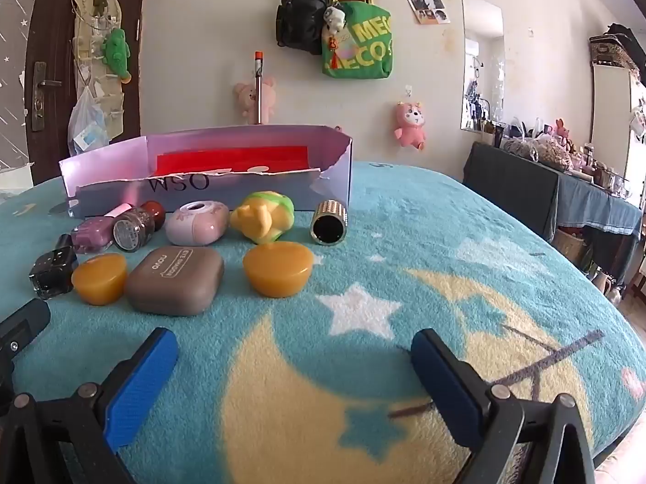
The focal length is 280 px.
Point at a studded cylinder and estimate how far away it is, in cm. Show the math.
Pixel: (330, 222)
Edge pixels: (312, 218), (347, 226)
Span in pixels = sqrt((347 - 312)^2 + (226 - 218)^2) = 36 px
Real span ≈ 2.5 cm
Depth = focal length * real span / span in pixels = 280 * 2.5 / 36 = 19.4 cm
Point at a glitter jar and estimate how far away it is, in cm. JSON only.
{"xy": [135, 227], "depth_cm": 17.7}
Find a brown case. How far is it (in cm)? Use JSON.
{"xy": [176, 279], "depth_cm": 12.5}
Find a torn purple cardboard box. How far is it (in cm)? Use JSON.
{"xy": [330, 181], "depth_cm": 23.7}
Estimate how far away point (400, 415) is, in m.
0.082
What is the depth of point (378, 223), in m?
0.233
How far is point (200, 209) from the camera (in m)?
0.192
